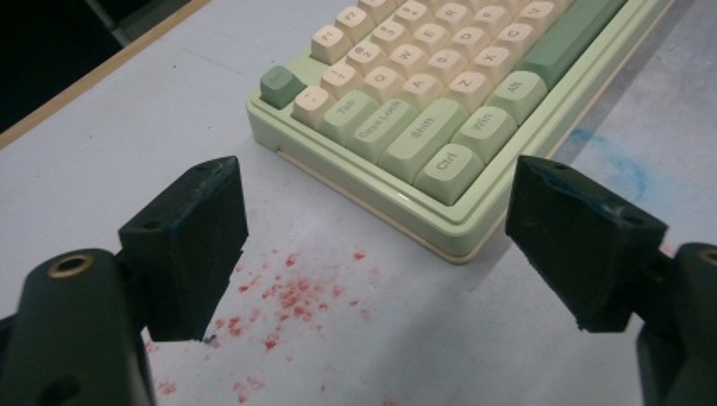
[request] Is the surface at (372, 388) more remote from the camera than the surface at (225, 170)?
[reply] Yes.
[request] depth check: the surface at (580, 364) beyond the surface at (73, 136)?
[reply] No.
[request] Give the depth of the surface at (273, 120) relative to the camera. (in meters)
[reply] About 0.186 meters.
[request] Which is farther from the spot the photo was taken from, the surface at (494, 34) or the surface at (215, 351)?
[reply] The surface at (494, 34).
